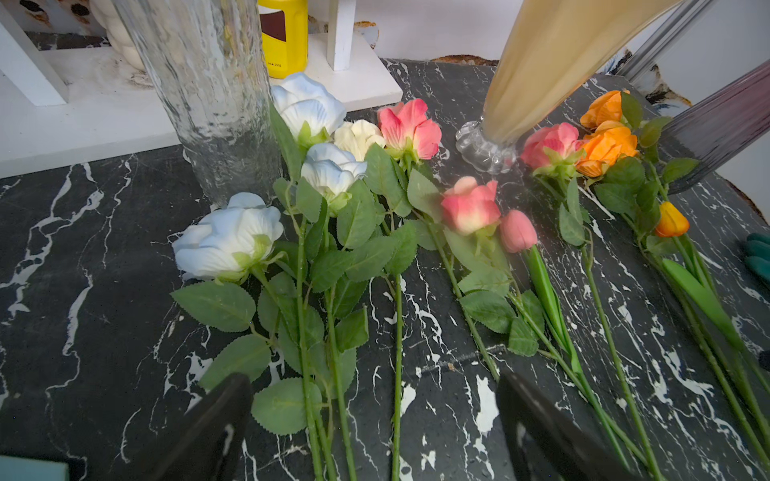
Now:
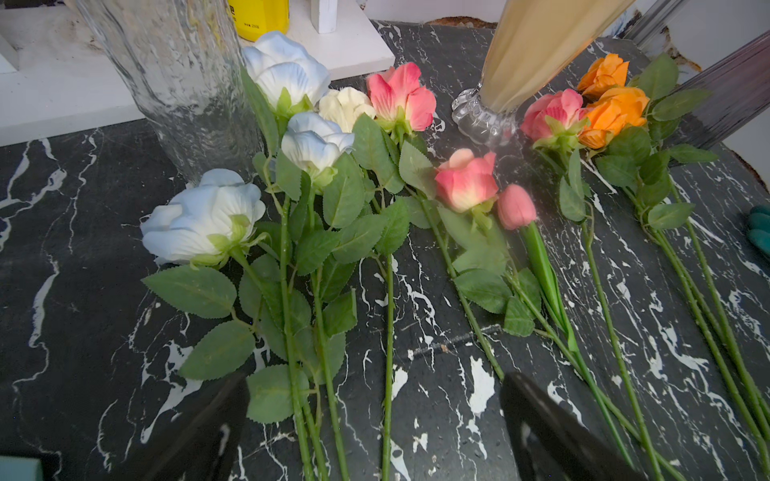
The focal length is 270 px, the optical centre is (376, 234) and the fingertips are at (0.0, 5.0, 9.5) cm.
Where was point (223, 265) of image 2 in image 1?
[243, 282]
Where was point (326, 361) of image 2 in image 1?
[338, 376]
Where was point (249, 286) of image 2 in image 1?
[267, 301]
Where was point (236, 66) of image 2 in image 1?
[266, 104]
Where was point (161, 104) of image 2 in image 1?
[200, 136]
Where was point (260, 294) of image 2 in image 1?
[278, 309]
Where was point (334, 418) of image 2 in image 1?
[345, 433]
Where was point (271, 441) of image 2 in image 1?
[284, 454]
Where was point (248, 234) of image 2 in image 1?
[267, 253]
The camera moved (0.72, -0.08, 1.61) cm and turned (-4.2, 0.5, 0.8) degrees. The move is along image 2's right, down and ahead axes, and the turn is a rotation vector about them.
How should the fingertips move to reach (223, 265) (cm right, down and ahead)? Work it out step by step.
Match in image 1: (243, 282)
Lens distortion: small
Without the rotation = (243, 282) rotated by (4.2, -0.5, -0.8) degrees = (242, 264)
Shift in x = 242 − 223 = 19 px
Pixels from centre = 242 − 376 = -134 px
Depth = (focal length × move right − pixels from centre × move ahead) / shift = (270 × 0.72 − (-134) × 1.61) / 19 = (194.4 − (-215.74)) / 19 = 410.14 / 19 = 21.6 cm
Right of the camera ≈ -12.3 cm
Down from the camera ≈ 2.3 cm
From the fingertips = (right, down, depth) − fingertips = (-12.3, 2.3, 21.6) − (0.0, 5.0, 9.5) = (-12.3, -2.7, 12.1) cm
Between the fingers? no
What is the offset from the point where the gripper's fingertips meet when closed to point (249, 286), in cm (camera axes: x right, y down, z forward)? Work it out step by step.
Match in image 1: (267, 301)
Lens distortion: small
Without the rotation = (267, 301) rotated by (4.2, -0.5, -0.8) degrees = (267, 282)
Shift in x = 267 − 249 = 18 px
Pixels from centre = 267 − 376 = -109 px
Depth = (focal length × move right − pixels from centre × move ahead) / shift = (270 × 0.72 − (-109) × 1.61) / 18 = (194.4 − (-175.49)) / 18 = 369.89 / 18 = 20.5 cm
Right of the camera ≈ -9.7 cm
Down from the camera ≈ 3.7 cm
From the fingertips = (right, down, depth) − fingertips = (-9.7, 3.7, 20.5) − (0.0, 5.0, 9.5) = (-9.7, -1.3, 11.0) cm
Between the fingers? no
